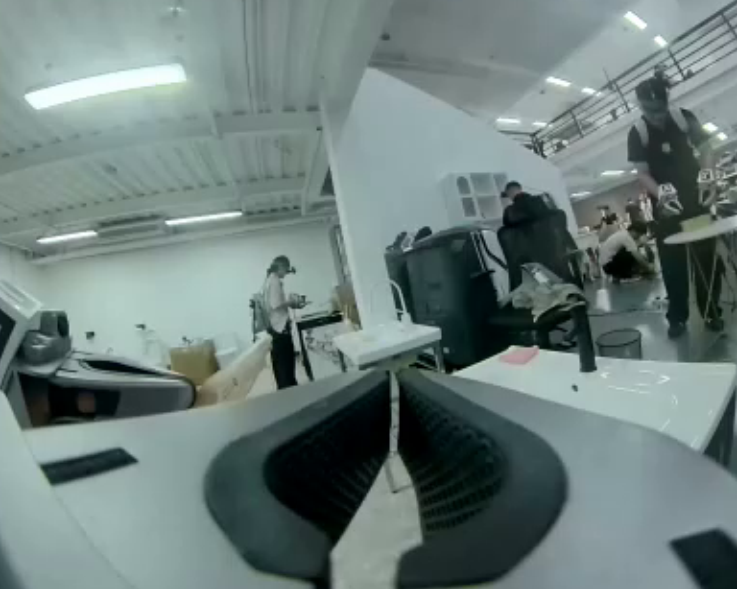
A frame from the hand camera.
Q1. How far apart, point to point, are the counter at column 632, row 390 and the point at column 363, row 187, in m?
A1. The distance is about 2.30 m.

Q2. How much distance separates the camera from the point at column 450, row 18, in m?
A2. It's 4.24 m away.

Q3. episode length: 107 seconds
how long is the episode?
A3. 107 seconds

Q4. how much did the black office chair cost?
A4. i can't tell the price of the chair from a photo.

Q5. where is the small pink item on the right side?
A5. it's lying on the white table.

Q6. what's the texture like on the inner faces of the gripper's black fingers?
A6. they're covered in a ribbed, grid-like pattern.

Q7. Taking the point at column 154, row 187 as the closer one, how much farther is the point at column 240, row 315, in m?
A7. The point at column 240, row 315 sits 1.38 m further back.

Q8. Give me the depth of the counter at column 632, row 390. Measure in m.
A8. Estimated at 0.52 m.

